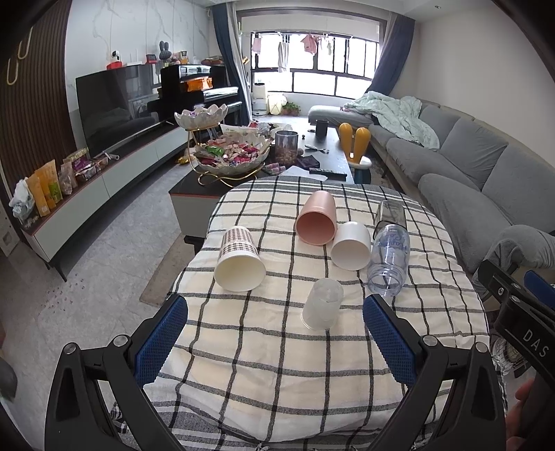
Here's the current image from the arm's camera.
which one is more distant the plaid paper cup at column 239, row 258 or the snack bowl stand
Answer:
snack bowl stand
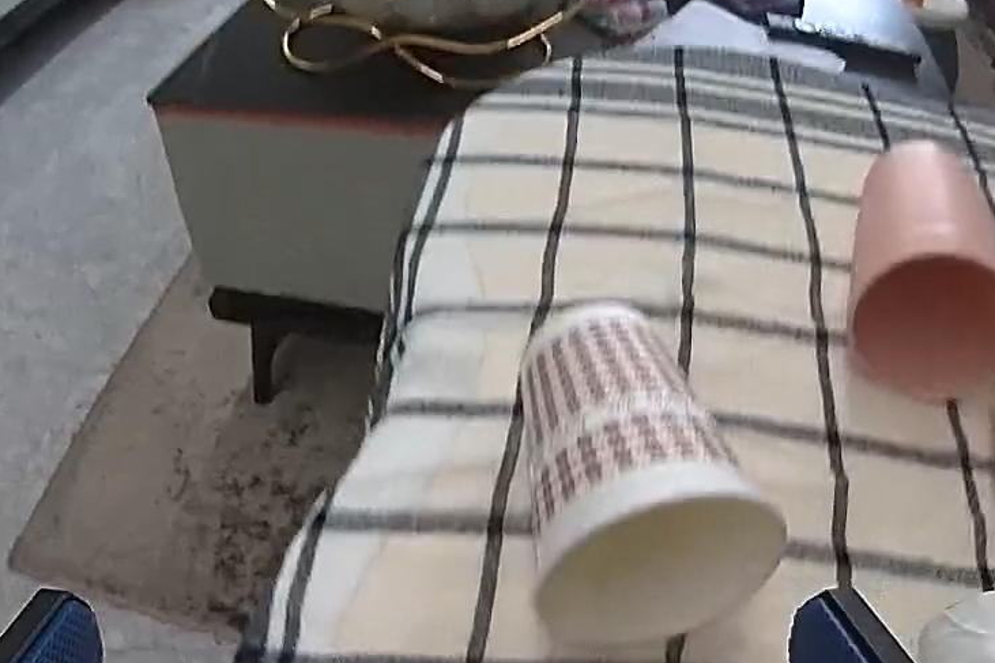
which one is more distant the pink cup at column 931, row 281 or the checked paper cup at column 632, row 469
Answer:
pink cup
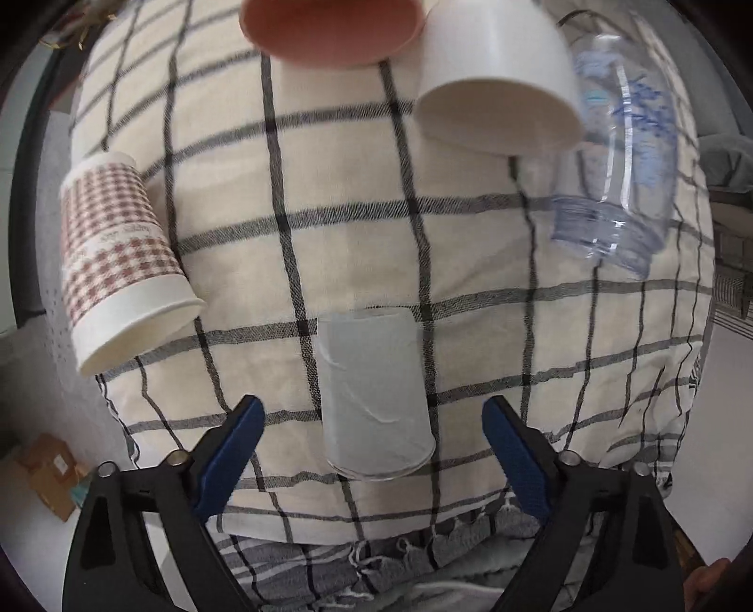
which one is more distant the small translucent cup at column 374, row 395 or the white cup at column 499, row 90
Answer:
small translucent cup
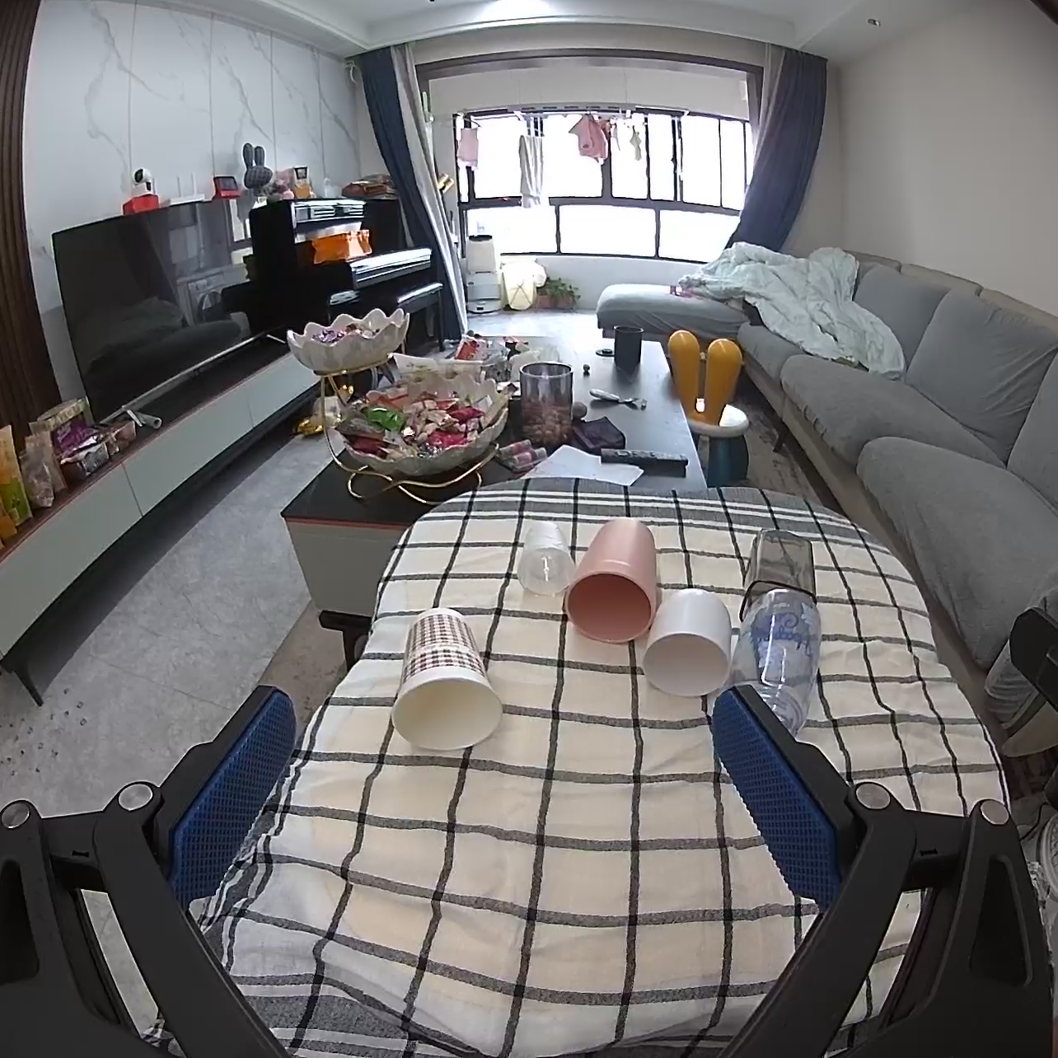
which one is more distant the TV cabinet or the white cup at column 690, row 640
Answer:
TV cabinet
